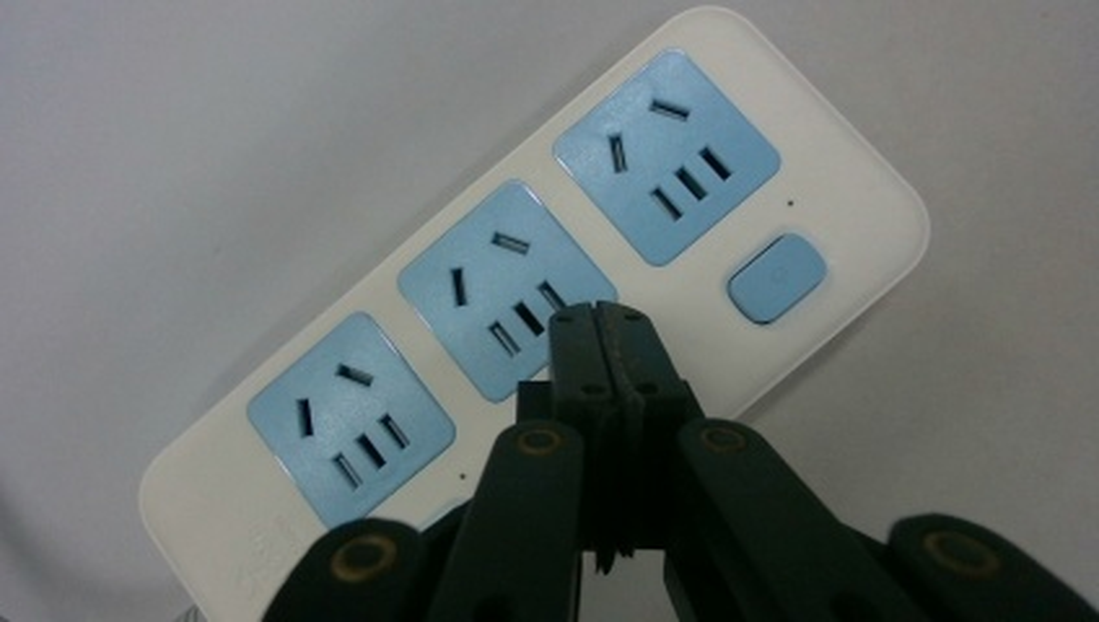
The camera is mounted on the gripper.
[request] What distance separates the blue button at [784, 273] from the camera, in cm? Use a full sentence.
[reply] The camera is separated from the blue button at [784, 273] by 10.9 centimeters.
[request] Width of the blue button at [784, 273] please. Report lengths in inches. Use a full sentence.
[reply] The blue button at [784, 273] is approximately 0.5 inches in width.
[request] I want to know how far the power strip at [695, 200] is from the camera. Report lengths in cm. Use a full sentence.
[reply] From where the picture was taken, the power strip at [695, 200] is about 11.3 centimeters away.
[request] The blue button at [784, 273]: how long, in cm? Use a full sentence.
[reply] The estimated length of the blue button at [784, 273] is 1.9 centimeters.
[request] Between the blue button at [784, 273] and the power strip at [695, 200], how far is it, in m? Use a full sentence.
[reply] The distance from the power strip at [695, 200] to the blue button at [784, 273] is 0.022 meters.
